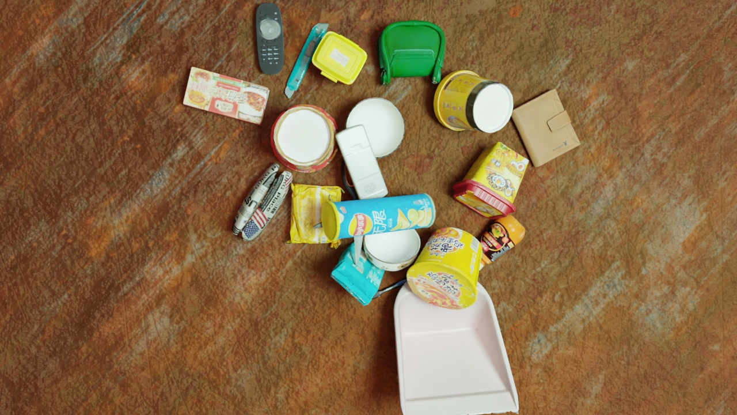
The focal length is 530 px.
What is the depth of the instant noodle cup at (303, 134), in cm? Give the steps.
Endpoints: (303, 104), (303, 172)
Physical size ~ 13.1 cm
Size in the image = 172 - 104 = 68 px
Depth = focal length * physical size / size in the image = 530 * 13.1 / 68 = 102.1 cm
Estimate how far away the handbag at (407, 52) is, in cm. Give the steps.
Endpoints: (377, 50), (444, 50)
Physical size ~ 13.3 cm
Size in the image = 444 - 377 = 67 px
Depth = focal length * physical size / size in the image = 530 * 13.3 / 67 = 105.2 cm
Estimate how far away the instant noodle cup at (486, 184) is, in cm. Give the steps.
Endpoints: (514, 150), (475, 212)
Physical size ~ 14.5 cm
Size in the image = sqrt((514 - 475)**2 + (212 - 150)**2) = 73 px
Depth = focal length * physical size / size in the image = 530 * 14.5 / 73 = 105.3 cm
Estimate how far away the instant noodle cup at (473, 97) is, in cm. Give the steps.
Endpoints: (433, 101), (513, 101)
Physical size ~ 15.4 cm
Size in the image = 513 - 433 = 80 px
Depth = focal length * physical size / size in the image = 530 * 15.4 / 80 = 102.0 cm
